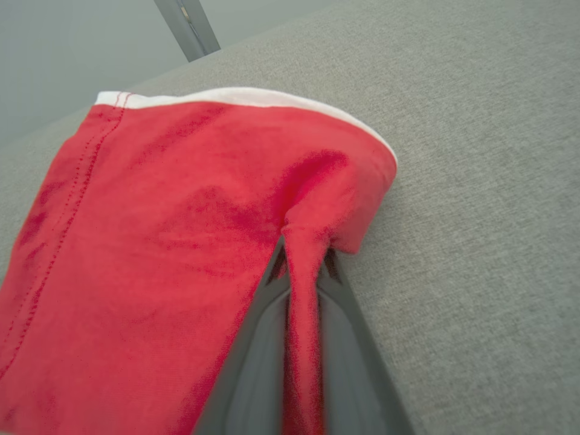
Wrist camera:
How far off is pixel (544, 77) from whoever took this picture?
Around 167 millimetres.
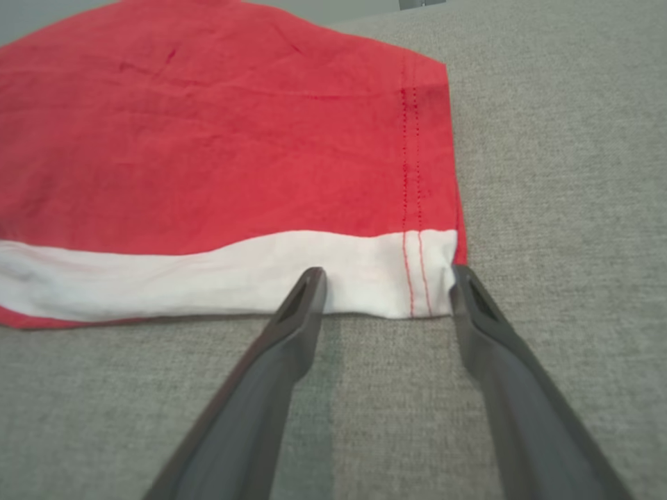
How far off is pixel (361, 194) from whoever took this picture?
Around 126 millimetres.
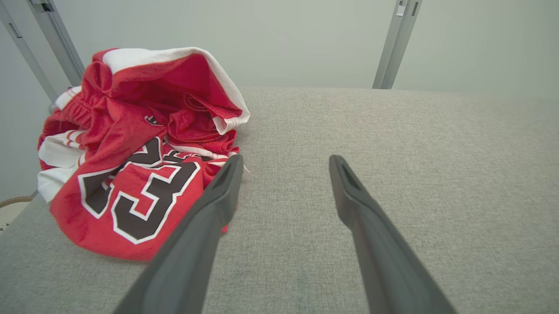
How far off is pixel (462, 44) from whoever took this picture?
Around 640 millimetres.
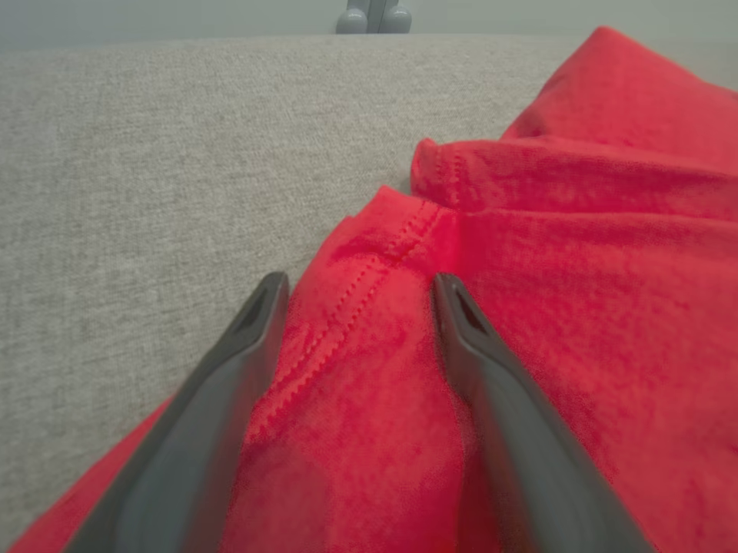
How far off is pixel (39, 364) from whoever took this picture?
Around 80 millimetres.
